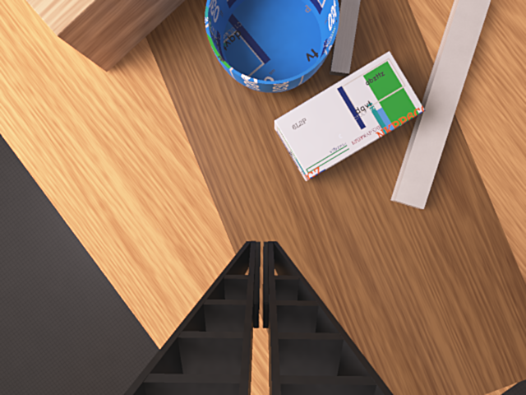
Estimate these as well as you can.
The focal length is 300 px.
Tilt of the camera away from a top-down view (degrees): 2
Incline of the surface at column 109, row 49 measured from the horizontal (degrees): 90
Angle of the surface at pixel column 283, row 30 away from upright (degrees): 90
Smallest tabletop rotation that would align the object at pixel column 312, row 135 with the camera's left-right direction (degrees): 31
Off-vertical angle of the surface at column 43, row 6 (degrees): 90
